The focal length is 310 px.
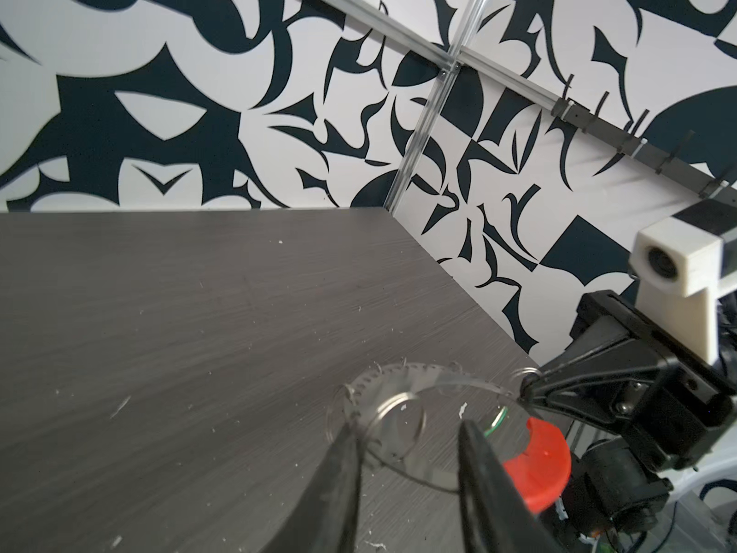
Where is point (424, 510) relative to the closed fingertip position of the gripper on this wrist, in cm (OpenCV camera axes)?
(5.9, 22.0, 28.8)

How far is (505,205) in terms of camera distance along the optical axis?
74.6 cm

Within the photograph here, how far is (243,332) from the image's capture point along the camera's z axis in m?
0.48

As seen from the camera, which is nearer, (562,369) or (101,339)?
(562,369)

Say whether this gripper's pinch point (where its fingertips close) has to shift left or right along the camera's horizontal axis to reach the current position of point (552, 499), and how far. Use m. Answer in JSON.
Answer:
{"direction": "right", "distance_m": 0.053}

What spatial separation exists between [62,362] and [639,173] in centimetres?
91.0

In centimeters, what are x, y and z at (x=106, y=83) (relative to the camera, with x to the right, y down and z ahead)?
(-36.9, -25.9, 48.5)

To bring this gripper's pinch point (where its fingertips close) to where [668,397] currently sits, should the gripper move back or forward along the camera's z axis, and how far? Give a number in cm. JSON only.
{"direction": "forward", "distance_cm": 7.7}

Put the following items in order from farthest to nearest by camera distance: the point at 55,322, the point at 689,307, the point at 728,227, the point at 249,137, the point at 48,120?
the point at 249,137 → the point at 48,120 → the point at 55,322 → the point at 689,307 → the point at 728,227

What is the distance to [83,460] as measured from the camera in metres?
0.33

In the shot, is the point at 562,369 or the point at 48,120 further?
the point at 48,120

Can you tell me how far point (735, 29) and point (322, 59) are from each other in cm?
71.9

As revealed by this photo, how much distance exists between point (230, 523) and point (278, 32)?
659mm

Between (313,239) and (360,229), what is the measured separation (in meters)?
0.15

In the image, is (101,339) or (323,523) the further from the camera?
(101,339)

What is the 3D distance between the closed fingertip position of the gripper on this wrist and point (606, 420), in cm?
18.2

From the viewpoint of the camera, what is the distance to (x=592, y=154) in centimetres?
58.8

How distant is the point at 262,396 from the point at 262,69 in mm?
518

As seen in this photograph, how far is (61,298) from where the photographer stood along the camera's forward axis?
431mm

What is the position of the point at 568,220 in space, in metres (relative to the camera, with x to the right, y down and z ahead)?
(0.454, -0.119, 0.642)

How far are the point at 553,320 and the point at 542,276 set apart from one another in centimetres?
10.2

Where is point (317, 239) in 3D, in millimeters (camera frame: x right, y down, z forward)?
(-108, -80, 718)

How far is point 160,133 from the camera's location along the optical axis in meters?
0.56

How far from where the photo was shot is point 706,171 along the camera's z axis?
1.516 feet

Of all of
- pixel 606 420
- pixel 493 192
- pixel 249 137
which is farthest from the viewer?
pixel 493 192

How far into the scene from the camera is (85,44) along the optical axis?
450 millimetres

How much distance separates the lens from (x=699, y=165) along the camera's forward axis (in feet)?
1.54
